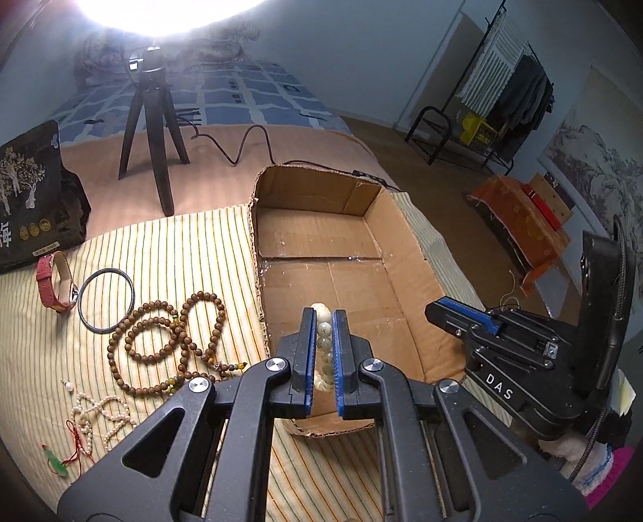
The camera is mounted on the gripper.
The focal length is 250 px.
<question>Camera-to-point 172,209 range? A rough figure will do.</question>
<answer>about 10 inches</answer>
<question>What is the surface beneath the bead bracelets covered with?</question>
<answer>They are lying on a striped, cream-coloured cloth.</answer>
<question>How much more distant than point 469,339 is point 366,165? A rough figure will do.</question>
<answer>about 14 inches</answer>
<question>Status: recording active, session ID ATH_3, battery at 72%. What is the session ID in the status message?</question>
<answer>The session ID is ATH_3.</answer>
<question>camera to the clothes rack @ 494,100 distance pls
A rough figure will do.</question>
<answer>about 53 inches</answer>
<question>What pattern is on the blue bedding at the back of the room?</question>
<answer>The blue bedding has a checked pattern of squares and lines.</answer>
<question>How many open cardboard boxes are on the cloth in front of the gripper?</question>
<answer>There is one open cardboard box.</answer>
